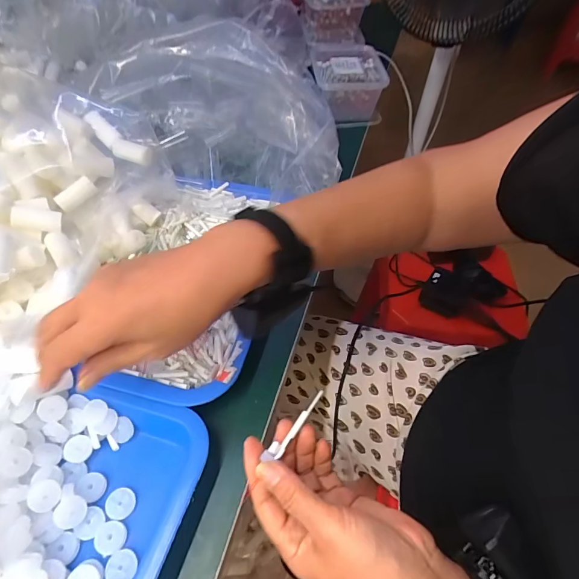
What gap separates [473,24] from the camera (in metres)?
0.70

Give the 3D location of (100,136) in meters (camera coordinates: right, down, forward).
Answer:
(-0.207, -0.168, 0.415)

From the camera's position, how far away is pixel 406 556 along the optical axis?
22.4 cm

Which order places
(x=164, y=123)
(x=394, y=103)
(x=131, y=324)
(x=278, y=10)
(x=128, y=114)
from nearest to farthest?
(x=131, y=324) < (x=128, y=114) < (x=164, y=123) < (x=278, y=10) < (x=394, y=103)

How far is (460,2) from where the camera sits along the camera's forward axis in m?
0.72

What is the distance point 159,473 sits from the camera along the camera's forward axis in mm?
306

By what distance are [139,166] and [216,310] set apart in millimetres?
257

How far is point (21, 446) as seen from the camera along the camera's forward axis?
290 millimetres

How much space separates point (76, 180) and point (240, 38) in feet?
1.01

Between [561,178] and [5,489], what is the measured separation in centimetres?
44.9

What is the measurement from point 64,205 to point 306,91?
364mm

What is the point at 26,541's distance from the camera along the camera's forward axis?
0.840ft

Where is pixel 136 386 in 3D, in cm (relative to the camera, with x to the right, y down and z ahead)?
(-13.0, 8.2, 32.0)

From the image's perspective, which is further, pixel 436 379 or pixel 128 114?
pixel 436 379

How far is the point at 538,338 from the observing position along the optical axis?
1.031 ft

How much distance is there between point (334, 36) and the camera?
712mm

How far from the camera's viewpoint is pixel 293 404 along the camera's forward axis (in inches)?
21.93

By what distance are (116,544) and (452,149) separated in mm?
412

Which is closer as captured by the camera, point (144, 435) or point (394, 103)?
point (144, 435)

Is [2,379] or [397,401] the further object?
[397,401]

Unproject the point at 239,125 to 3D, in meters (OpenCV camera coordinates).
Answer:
(-0.071, -0.232, 0.536)

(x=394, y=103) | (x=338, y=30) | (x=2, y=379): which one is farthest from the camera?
(x=394, y=103)

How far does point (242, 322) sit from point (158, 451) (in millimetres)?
131
